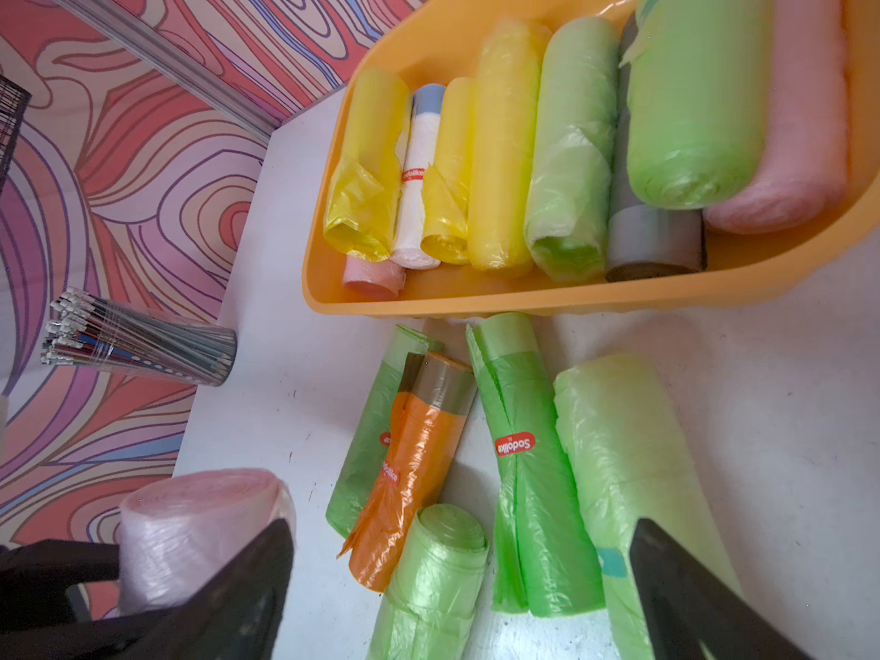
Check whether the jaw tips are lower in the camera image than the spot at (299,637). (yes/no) No.
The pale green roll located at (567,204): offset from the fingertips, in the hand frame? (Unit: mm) I'd say 56 millimetres right, 55 millimetres up and 142 millimetres forward.
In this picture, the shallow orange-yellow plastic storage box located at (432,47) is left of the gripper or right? The shallow orange-yellow plastic storage box? left.
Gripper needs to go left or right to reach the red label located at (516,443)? From what I can see, right.
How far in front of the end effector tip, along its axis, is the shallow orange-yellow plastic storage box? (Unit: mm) 339 millimetres.
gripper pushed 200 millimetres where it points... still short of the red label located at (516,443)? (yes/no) no
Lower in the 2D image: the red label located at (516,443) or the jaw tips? In the 2D image, the jaw tips appear lower than the red label located at (516,443).
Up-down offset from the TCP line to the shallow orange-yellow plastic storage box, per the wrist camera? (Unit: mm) That's 151 millimetres up, gripper frame.
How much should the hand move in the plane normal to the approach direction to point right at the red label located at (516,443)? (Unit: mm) To line the gripper up with the red label located at (516,443) in its own frame, it should move 30 millimetres right and 54 millimetres down.
